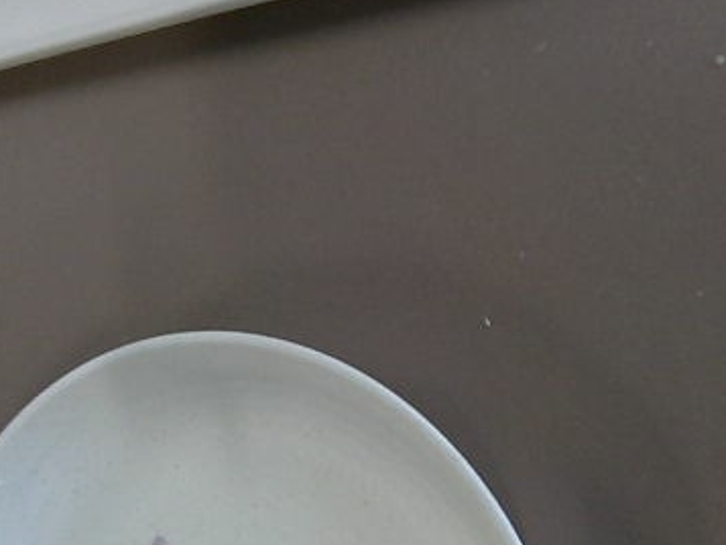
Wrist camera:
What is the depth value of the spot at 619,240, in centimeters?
24.9 centimeters.
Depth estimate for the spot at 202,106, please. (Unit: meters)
0.301 meters.
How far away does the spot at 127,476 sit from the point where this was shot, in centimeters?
28.9 centimeters.
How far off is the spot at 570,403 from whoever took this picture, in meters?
0.250 meters.
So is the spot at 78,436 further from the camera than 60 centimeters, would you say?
Nope.
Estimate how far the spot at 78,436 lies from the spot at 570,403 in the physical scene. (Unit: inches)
5.8 inches.
